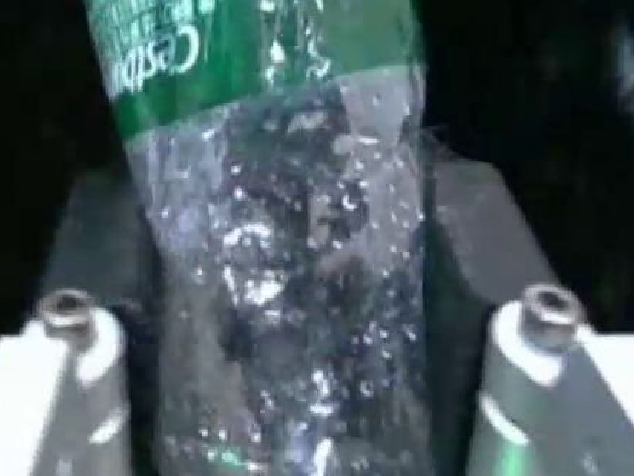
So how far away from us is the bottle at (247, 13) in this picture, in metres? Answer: Approximately 0.093 m.
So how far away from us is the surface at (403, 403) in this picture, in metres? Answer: Approximately 0.106 m.
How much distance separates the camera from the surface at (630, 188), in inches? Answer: Approximately 6.1 in.
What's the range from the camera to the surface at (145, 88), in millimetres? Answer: Approximately 98 mm.
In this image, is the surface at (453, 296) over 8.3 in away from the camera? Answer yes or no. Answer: No.
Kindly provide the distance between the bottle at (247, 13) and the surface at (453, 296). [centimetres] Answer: Approximately 4.1 cm.
